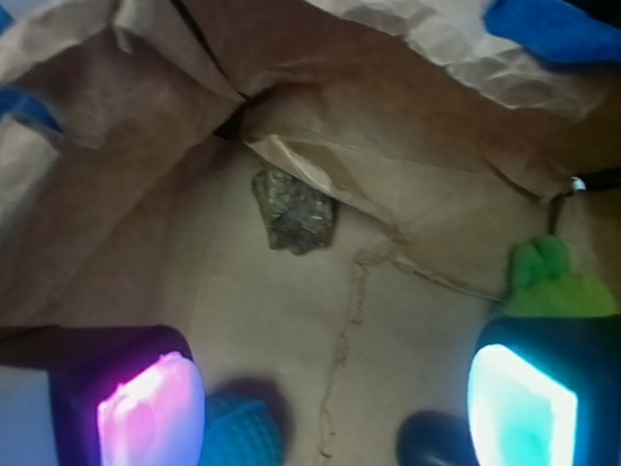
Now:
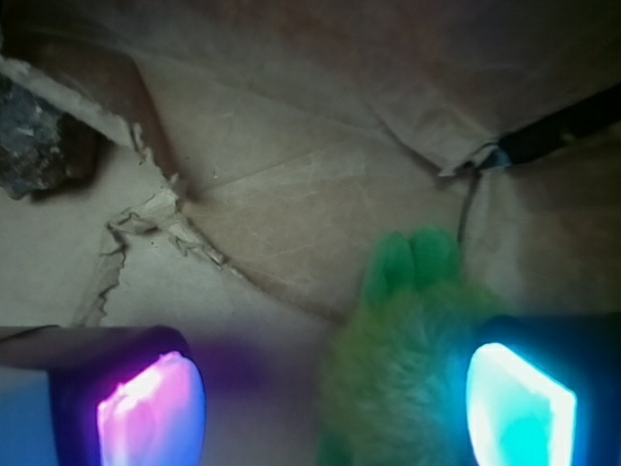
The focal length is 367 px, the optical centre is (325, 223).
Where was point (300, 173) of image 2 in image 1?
[450, 209]
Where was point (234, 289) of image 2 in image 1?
[431, 287]
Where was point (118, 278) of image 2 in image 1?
[365, 291]
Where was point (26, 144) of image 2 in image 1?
[319, 225]
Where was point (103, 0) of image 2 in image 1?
[310, 115]
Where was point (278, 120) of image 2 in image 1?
[428, 176]
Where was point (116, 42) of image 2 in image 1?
[319, 140]
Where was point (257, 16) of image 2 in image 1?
[409, 112]
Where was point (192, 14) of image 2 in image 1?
[366, 116]
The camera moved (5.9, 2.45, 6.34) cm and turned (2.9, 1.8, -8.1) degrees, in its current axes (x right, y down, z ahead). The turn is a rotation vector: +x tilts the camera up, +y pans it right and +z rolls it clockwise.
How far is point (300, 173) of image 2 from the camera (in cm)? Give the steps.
In image 1: (450, 209)
Lens distortion: small
Without the rotation = (450, 209) rotated by (-2.9, -1.8, 8.1) degrees = (437, 244)
Parallax in x = 437 - 300 = 137 px
Pixels from centre = 437 - 325 = 112 px
Depth = (focal length × move right - pixels from centre × move ahead) / parallax = (367 × 5.9 - 112 × 6.34) / 137 = (2165.3 - 710.08) / 137 = 1455.22 / 137 = 10.6 cm
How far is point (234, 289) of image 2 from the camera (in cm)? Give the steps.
In image 1: (431, 287)
Lens distortion: small
Without the rotation = (431, 287) rotated by (-2.9, -1.8, 8.1) degrees = (408, 319)
Parallax in x = 408 - 234 = 174 px
Pixels from centre = 408 - 325 = 83 px
Depth = (focal length × move right - pixels from centre × move ahead) / parallax = (367 × 5.9 - 83 × 6.34) / 174 = (2165.3 - 526.22) / 174 = 1639.08 / 174 = 9.4 cm
